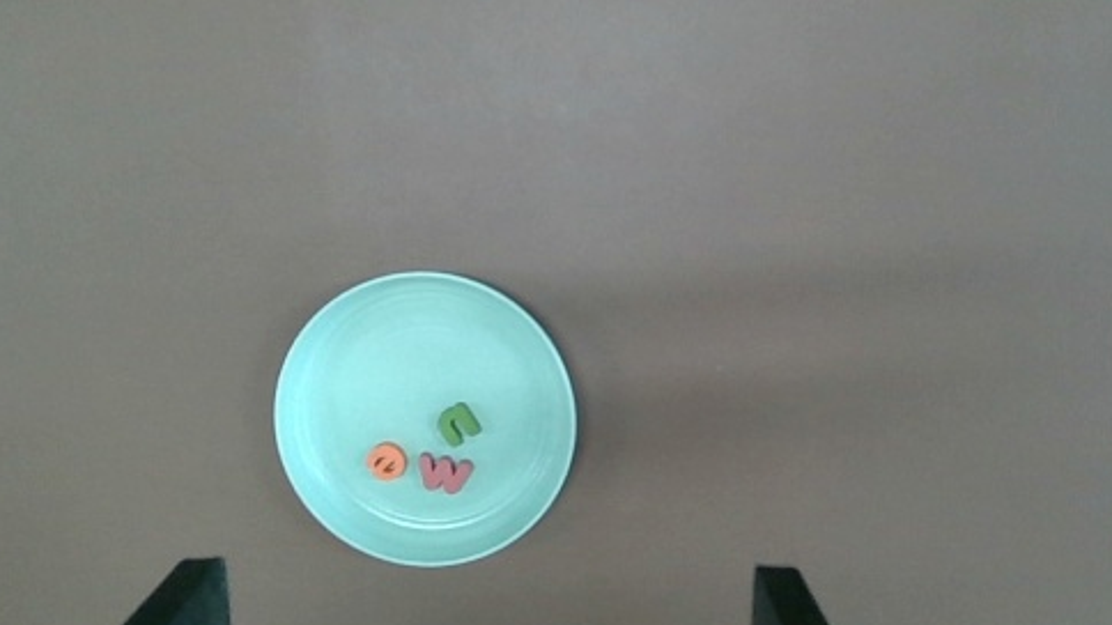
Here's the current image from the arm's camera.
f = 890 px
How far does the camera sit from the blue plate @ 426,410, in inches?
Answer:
23.6 inches.
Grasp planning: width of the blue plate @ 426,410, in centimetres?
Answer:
19.8 centimetres.
